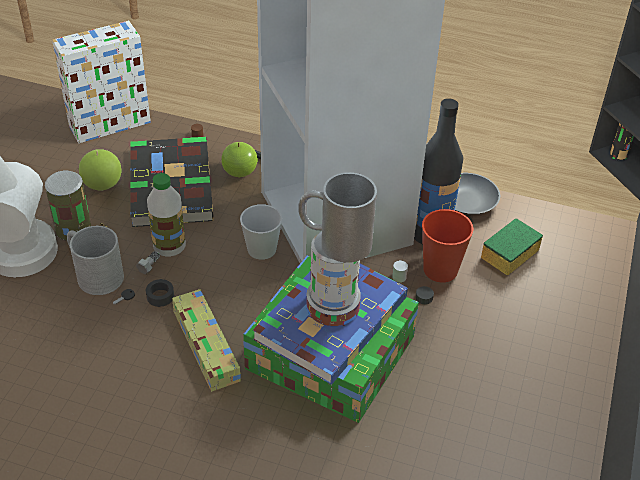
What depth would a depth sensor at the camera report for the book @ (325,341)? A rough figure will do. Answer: 150 cm
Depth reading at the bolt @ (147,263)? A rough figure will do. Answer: 173 cm
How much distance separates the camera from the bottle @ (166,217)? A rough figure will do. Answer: 171 cm
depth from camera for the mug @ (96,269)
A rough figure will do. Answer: 166 cm
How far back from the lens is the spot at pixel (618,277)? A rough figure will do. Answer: 177 cm
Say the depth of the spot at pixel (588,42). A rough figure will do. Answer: 346 cm
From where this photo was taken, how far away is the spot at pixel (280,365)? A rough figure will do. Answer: 154 cm
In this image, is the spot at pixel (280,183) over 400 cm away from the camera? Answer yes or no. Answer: no
